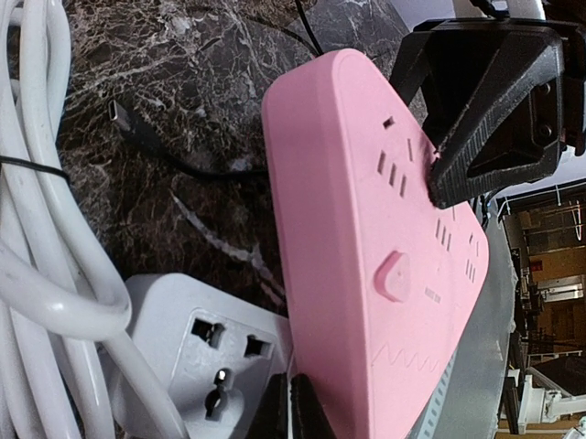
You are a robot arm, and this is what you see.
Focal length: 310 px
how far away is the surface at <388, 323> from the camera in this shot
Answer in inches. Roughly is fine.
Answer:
I'd estimate 3 in.
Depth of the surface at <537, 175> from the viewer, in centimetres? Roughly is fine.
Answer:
That's 11 cm.
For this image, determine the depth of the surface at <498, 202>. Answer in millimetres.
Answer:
Estimated at 606 mm.
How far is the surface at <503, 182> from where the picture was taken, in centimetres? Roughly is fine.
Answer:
The depth is 11 cm.
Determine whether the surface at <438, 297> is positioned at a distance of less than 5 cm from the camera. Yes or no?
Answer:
No.
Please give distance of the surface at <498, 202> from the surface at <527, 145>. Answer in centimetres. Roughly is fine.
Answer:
Approximately 63 cm.
